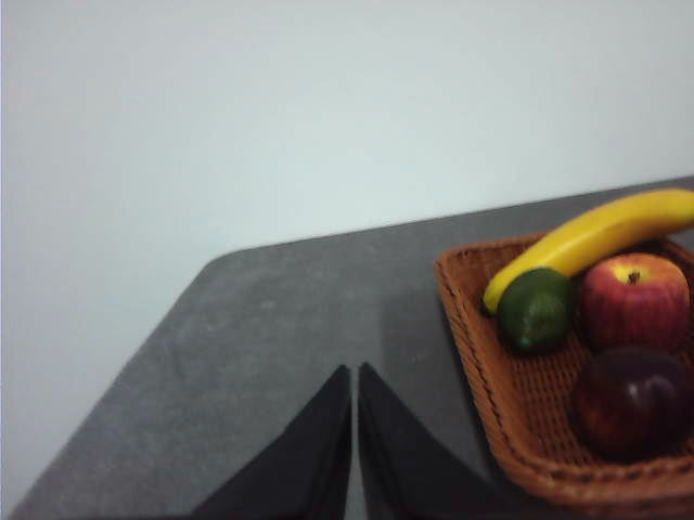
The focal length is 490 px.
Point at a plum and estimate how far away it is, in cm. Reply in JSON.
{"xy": [631, 402], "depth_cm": 25.9}
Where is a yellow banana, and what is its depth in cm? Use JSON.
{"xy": [591, 237], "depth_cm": 41.1}
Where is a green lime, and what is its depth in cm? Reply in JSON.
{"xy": [534, 309], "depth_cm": 36.1}
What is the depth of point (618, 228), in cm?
40.2
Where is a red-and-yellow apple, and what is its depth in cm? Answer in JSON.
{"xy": [634, 300], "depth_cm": 32.5}
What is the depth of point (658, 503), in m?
0.241
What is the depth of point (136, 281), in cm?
78.3
